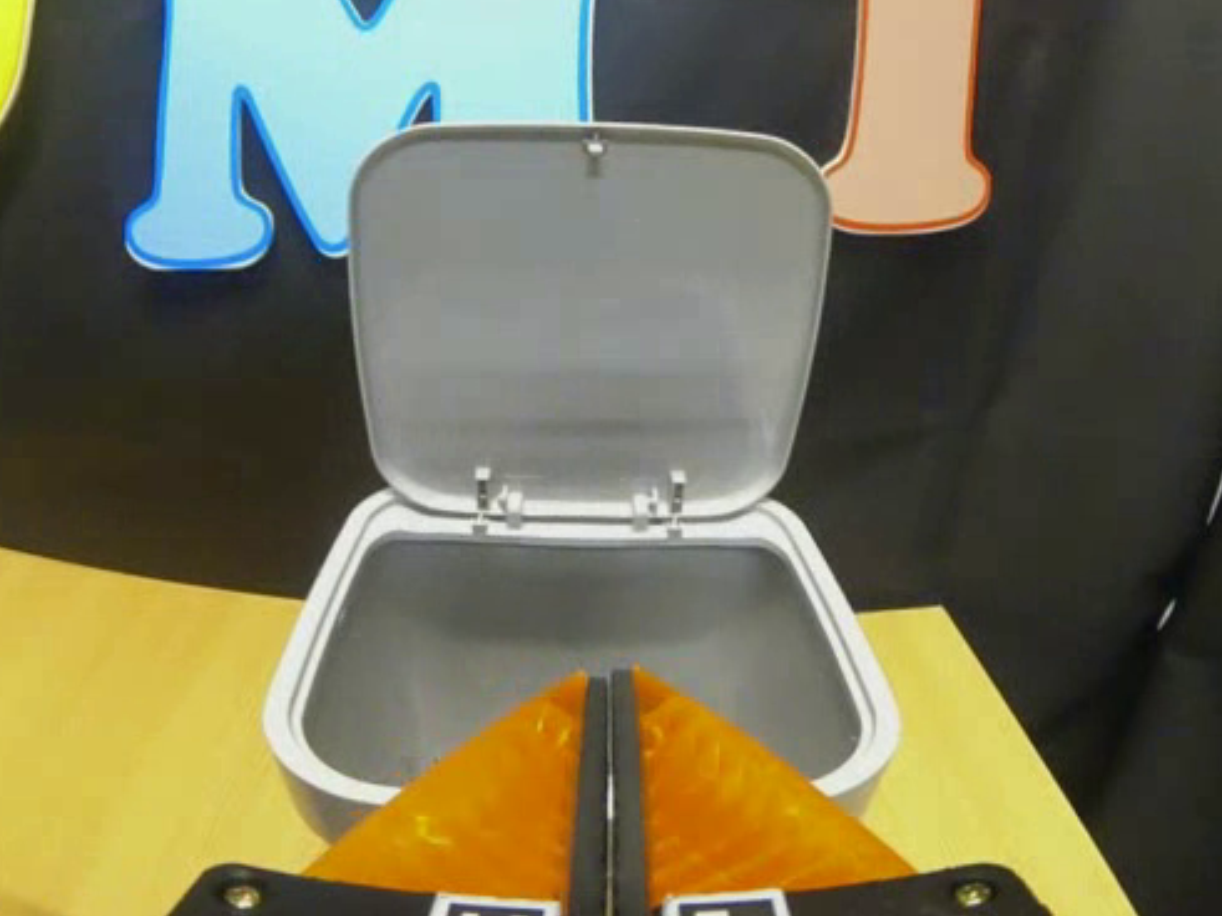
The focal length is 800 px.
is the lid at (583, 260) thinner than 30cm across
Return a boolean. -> true
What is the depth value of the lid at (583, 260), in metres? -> 0.316
